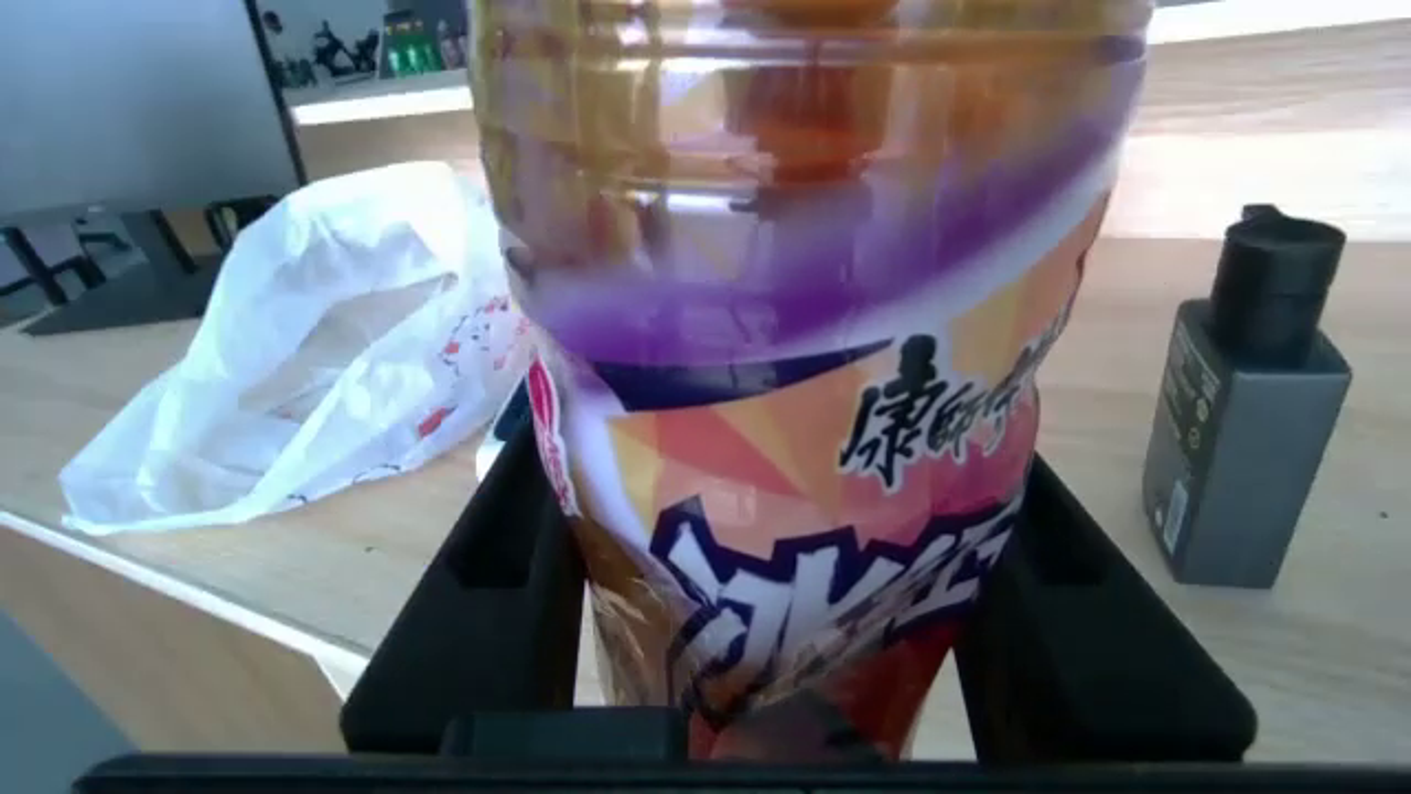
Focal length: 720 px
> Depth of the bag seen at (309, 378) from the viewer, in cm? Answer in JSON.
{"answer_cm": 59.1}
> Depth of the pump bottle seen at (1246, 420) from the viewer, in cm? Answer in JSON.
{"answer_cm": 24.9}
